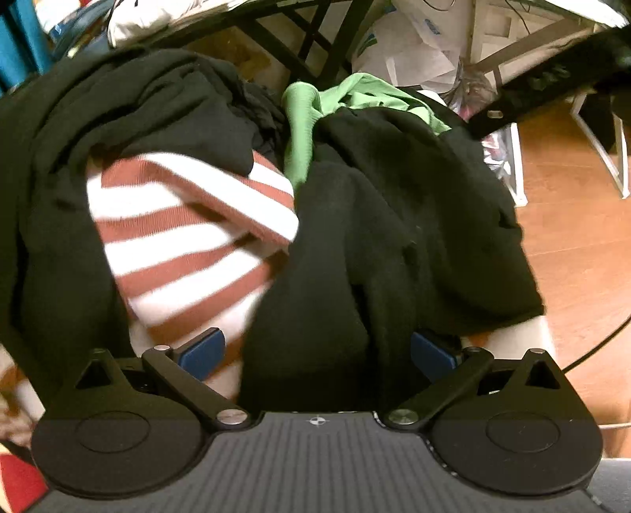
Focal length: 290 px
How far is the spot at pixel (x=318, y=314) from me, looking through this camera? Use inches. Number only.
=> 6.6
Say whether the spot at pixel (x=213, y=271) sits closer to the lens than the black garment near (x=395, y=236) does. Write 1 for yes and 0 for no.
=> 1
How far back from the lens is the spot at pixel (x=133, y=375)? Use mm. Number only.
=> 77
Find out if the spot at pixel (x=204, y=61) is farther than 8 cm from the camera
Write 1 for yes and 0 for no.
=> 1
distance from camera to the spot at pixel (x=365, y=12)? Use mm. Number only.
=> 367
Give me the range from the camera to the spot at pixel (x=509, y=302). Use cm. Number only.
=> 22.4
